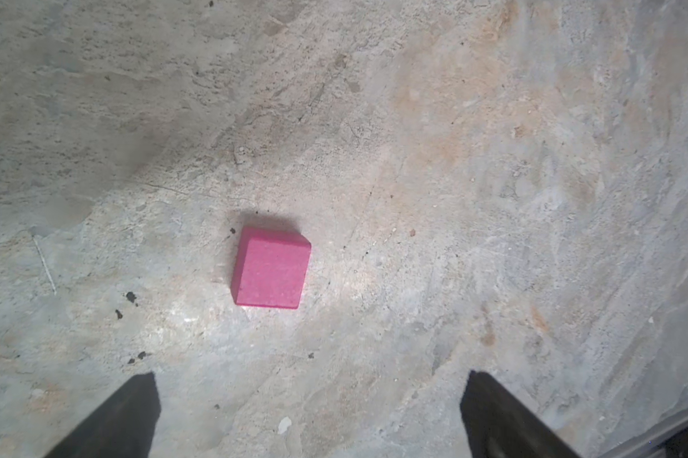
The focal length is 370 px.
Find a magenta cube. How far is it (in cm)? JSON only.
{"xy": [271, 266], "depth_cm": 16.4}
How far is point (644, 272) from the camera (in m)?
0.286
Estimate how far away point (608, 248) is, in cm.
26.6
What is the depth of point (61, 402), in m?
0.157
